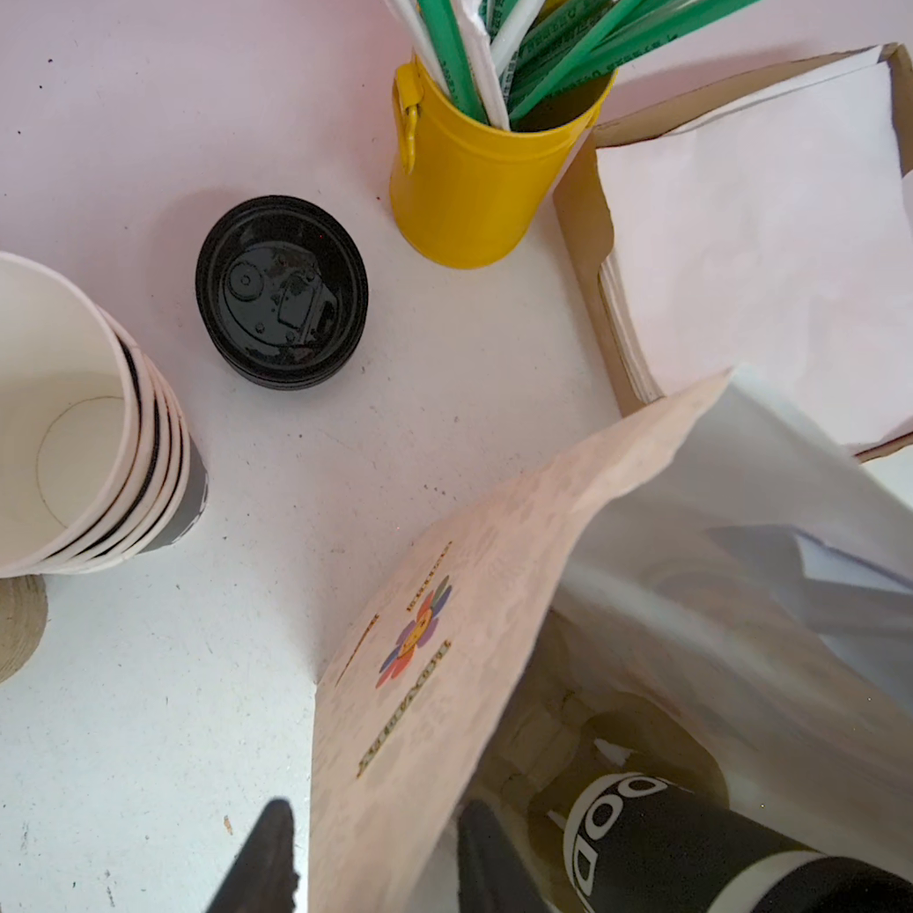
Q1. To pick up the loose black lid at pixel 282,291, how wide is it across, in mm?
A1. 91 mm.

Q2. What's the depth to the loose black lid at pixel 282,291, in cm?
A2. 32.9 cm.

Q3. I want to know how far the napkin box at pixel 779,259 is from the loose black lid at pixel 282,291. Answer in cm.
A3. 29.1 cm.

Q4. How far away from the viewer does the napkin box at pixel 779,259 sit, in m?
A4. 0.347 m.

